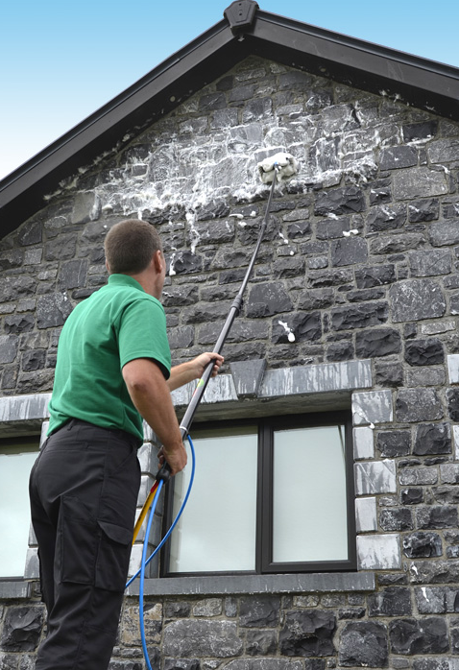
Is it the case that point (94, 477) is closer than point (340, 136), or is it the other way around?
point (94, 477)

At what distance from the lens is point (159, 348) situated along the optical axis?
288cm

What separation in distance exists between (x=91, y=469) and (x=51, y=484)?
0.50ft

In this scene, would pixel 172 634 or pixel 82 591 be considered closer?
pixel 82 591

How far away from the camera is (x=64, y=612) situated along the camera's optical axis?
8.49 ft

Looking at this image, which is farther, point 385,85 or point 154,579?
point 385,85

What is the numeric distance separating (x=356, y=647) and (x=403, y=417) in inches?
57.7

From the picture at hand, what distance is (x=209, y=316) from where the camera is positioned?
6.01 metres

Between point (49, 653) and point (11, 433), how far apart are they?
4.06 metres

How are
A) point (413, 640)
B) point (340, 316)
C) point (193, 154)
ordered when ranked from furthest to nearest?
1. point (193, 154)
2. point (340, 316)
3. point (413, 640)

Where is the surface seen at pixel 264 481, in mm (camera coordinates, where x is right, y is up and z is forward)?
(247, -1032, 5540)

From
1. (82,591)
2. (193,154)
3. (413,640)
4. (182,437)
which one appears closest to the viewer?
(82,591)

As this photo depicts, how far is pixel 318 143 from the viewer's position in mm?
6296

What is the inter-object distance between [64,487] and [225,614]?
2.59m

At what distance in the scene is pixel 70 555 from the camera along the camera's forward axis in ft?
8.68

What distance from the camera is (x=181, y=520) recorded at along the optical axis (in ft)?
18.8

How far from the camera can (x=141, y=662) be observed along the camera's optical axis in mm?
4995

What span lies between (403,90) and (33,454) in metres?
4.11

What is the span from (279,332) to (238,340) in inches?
12.4

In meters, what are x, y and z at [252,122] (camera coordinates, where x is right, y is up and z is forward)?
(0.19, 1.78, 6.60)

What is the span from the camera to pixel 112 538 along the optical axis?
8.86ft

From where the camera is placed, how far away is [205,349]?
590cm

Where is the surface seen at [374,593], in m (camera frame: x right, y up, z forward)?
(0.88, -1.56, 4.73)
